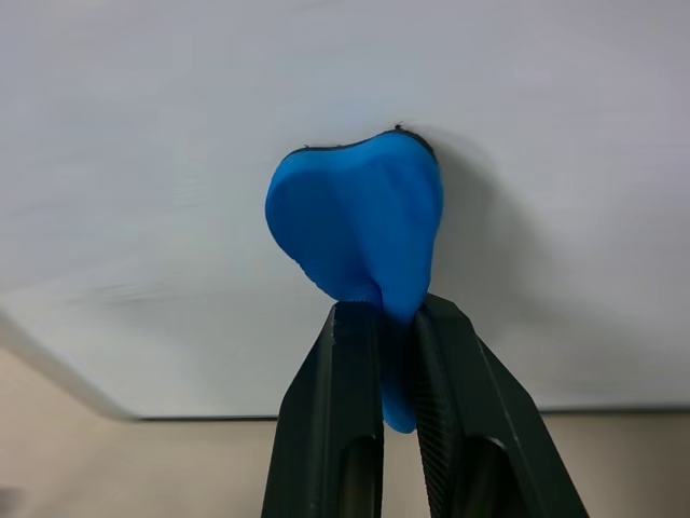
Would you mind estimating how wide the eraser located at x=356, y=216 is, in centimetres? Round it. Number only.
3

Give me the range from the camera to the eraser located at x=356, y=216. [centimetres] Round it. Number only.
8

